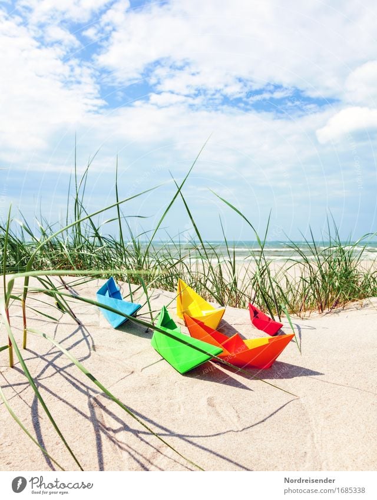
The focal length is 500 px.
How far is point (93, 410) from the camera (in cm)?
84.2
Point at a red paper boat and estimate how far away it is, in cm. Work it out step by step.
Pixel: (240, 345)
Endpoints: (188, 330), (278, 355)
Size in the image = sqrt((278 - 188)**2 + (355 - 330)**2) = 93 px
Real size ~ 18.2 cm
Distance = focal length * real size / size in the image = 500 * 18.2 / 93 = 97.8 cm
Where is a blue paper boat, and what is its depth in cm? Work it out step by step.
Pixel: (115, 303)
Endpoints: (103, 284), (125, 321)
Size in the image = sqrt((125 - 103)**2 + (321 - 284)**2) = 43 px
Real size ~ 9.8 cm
Distance = focal length * real size / size in the image = 500 * 9.8 / 43 = 114.0 cm
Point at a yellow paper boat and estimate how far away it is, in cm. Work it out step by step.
Pixel: (197, 306)
Endpoints: (177, 291), (218, 323)
Size in the image = sqrt((218 - 177)**2 + (323 - 291)**2) = 52 px
Real size ~ 13.1 cm
Distance = focal length * real size / size in the image = 500 * 13.1 / 52 = 126.0 cm
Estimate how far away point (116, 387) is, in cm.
90.1
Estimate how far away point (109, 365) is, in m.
0.969
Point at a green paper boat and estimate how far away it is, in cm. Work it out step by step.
Pixel: (179, 348)
Endpoints: (156, 325), (204, 362)
Size in the image = sqrt((204 - 156)**2 + (362 - 325)**2) = 61 px
Real size ~ 11.6 cm
Distance = focal length * real size / size in the image = 500 * 11.6 / 61 = 95.1 cm
